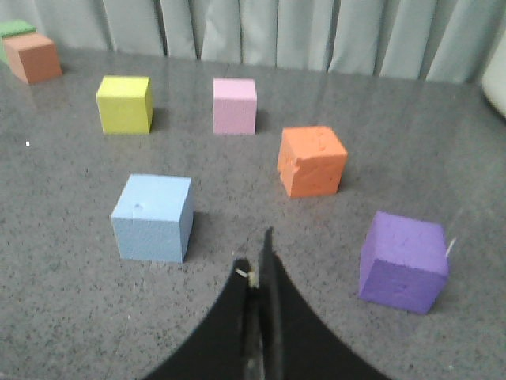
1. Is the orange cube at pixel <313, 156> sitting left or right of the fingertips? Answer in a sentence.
Pretty sure it's right.
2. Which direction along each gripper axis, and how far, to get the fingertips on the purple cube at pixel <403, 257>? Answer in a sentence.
Go 12.1 cm to the right, 10.1 cm down and 18.2 cm forward.
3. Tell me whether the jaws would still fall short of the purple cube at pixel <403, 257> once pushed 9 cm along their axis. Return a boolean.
True
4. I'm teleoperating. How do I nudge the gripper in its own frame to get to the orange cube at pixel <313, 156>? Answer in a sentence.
In the end effector's own frame, reaching the orange cube at pixel <313, 156> takes a move of 6.3 cm to the right, 5.3 cm down and 30.9 cm forward.
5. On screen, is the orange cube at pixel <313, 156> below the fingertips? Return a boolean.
False.
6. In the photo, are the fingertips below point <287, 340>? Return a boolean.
False.
